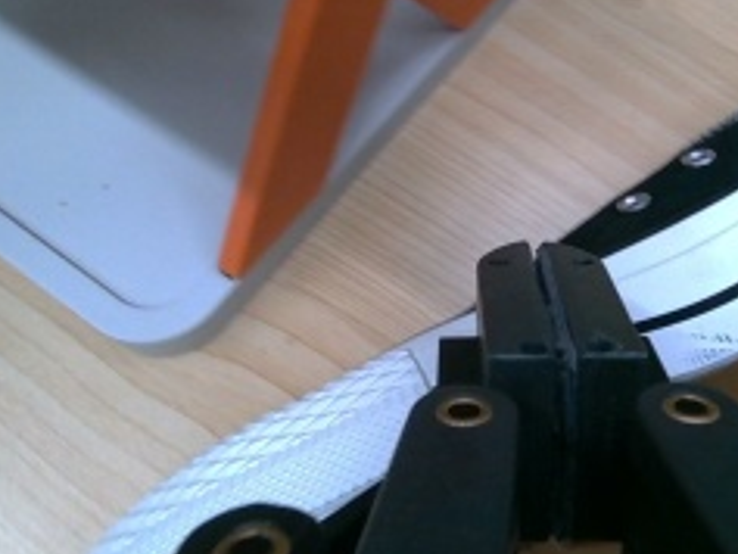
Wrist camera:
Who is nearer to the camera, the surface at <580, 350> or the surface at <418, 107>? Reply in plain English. Weighing the surface at <580, 350> against the surface at <418, 107> for camera distance, the nearer is the surface at <580, 350>.
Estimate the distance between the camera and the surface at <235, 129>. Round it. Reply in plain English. Seen from the camera, the surface at <235, 129> lies at a depth of 0.21 m.
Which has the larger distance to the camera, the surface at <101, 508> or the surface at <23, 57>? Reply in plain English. Between the surface at <101, 508> and the surface at <23, 57>, the more distant from the lens is the surface at <23, 57>.
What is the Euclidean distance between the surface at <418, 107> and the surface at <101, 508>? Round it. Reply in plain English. The surface at <418, 107> and the surface at <101, 508> sit about 0.15 m from each other.
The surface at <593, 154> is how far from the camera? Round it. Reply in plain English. The distance from the camera to the surface at <593, 154> comes out to 0.21 m.
